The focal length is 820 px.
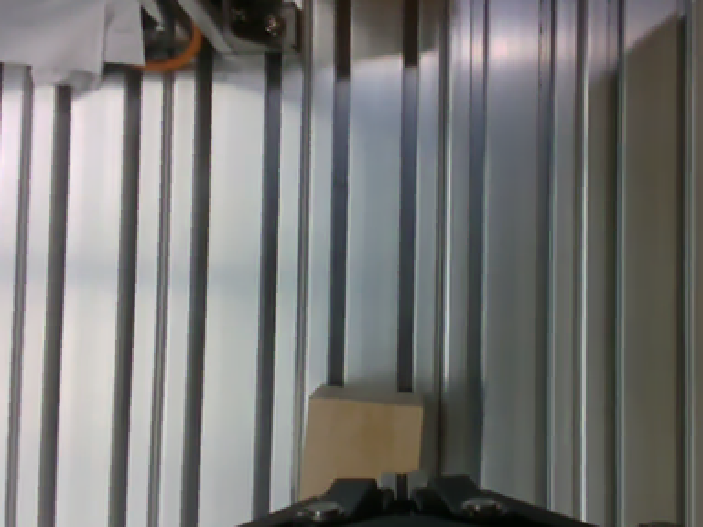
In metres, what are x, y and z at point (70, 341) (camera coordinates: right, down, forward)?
(-0.159, 0.044, 0.486)

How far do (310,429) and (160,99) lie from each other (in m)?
0.212

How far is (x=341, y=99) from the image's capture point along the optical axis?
18.97 inches

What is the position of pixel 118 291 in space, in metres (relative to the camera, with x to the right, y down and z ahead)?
(-0.133, 0.016, 0.486)

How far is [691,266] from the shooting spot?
1.518 ft

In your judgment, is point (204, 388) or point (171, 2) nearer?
point (171, 2)

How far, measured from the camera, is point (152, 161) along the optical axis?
0.488m

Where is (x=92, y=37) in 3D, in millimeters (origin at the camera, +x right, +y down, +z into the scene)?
(-141, -124, 466)

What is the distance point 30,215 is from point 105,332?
0.262 ft

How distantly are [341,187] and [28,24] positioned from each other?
0.187m

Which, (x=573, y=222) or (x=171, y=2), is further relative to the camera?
(x=573, y=222)

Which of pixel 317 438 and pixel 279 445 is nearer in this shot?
pixel 317 438

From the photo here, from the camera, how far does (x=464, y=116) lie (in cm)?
47.7

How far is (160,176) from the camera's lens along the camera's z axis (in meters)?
0.487

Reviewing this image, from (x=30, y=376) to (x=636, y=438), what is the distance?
13.62 inches

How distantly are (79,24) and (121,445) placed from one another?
0.234 m

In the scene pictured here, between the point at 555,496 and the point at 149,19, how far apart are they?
347 mm

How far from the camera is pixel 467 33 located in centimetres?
47.9

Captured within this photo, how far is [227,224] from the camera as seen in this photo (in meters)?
0.483

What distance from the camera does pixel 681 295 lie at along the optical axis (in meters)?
0.465

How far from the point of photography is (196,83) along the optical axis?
0.488 meters
